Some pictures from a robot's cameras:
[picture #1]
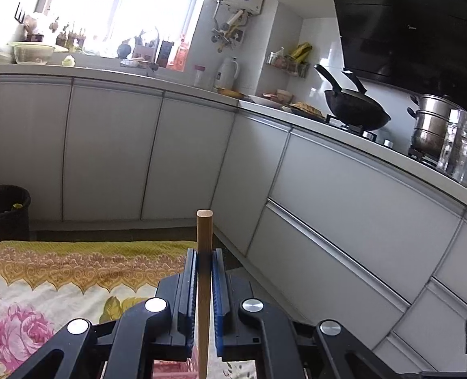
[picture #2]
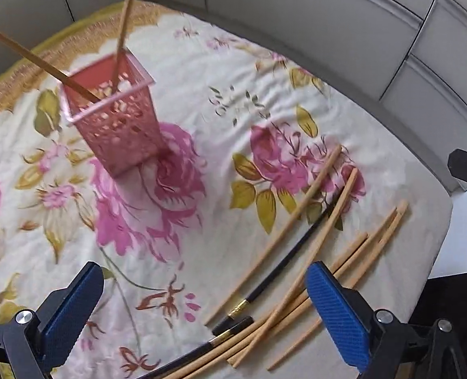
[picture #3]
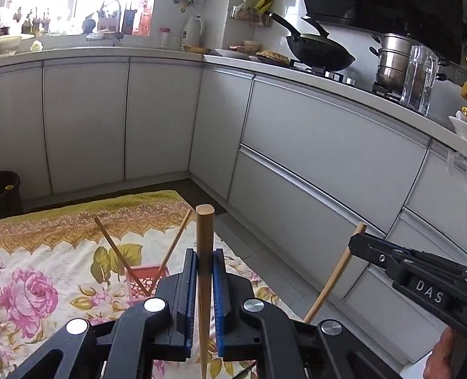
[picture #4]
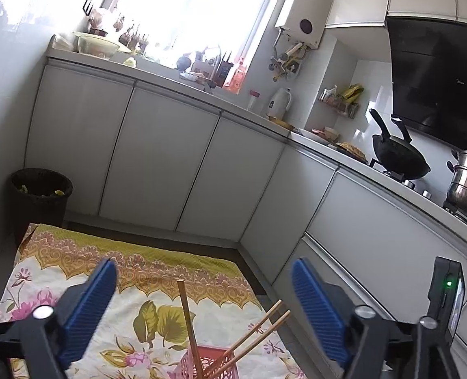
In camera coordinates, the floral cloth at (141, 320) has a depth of 42.8 centimeters.
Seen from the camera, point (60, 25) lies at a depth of 66.8 centimeters.
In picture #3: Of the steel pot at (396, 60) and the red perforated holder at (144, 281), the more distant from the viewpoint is the steel pot.
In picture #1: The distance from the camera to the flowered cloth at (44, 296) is 37.3 centimeters.
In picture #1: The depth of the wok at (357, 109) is 92.9 centimeters.
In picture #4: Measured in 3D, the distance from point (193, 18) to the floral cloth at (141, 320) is 175.8 centimeters.
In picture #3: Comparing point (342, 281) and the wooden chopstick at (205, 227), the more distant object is point (342, 281).
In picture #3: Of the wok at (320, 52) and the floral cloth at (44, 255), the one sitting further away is the wok.
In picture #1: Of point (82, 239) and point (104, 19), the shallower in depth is point (82, 239).
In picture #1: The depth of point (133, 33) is 132.3 centimeters.
